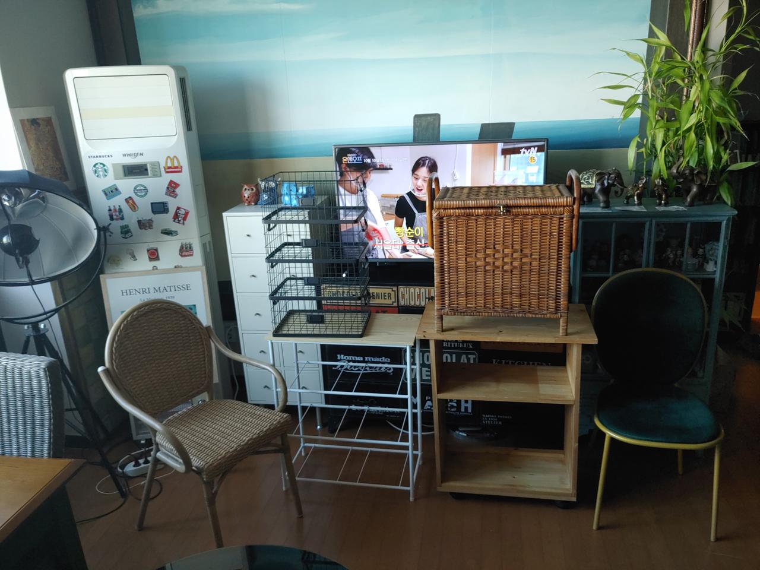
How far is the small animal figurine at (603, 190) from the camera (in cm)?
248.2
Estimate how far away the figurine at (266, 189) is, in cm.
283.3
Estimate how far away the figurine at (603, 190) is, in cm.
248.2
